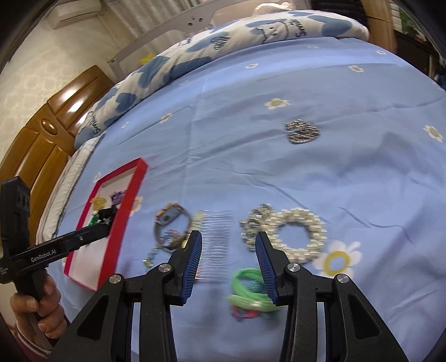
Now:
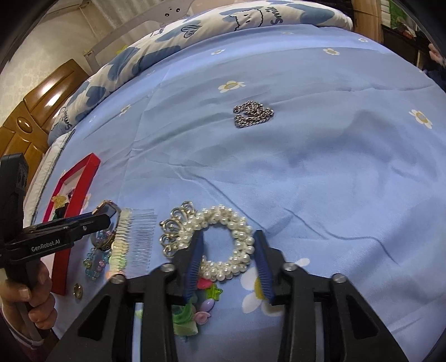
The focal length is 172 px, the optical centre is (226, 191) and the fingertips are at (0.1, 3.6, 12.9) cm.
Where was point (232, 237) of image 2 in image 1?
[308, 231]
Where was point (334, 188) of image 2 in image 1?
[371, 193]
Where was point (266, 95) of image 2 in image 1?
[312, 114]
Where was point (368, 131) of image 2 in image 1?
[393, 150]
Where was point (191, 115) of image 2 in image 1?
[247, 129]
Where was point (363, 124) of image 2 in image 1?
[389, 144]
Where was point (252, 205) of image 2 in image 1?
[317, 206]
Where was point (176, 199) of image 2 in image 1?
[249, 202]
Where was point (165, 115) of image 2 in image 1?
[218, 126]
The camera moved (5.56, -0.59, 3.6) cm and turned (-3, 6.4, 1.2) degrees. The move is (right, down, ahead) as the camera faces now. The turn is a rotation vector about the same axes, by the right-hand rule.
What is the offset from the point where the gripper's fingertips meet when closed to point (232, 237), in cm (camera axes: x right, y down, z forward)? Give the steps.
Same point in image 1: (308, 231)
Lens distortion: too large to triangulate
Depth by eye: about 12.6 cm
Right of the camera = (x - centre x) * depth / focal length = (232 - 226) * 12.6 / 172 = 0.4 cm
Down from the camera = (y - centre y) * depth / focal length = (237 - 191) * 12.6 / 172 = 3.4 cm
From the fingertips = (right, down, depth) - fingertips = (0.4, 3.4, 12.6) - (0.1, 3.6, 12.9) = (0.3, -0.2, -0.3) cm
Between the fingers? yes
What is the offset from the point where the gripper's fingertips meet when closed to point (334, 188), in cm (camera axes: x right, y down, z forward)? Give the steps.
Same point in image 1: (371, 193)
Lens distortion: too large to triangulate
Depth by eye: about 11.9 cm
Right of the camera: about 8.6 cm
Down from the camera: about -0.2 cm
From the fingertips = (right, down, depth) - fingertips = (8.6, -0.2, 11.9) - (0.1, 3.6, 12.9) = (8.5, -3.8, -1.0) cm
Between the fingers? no
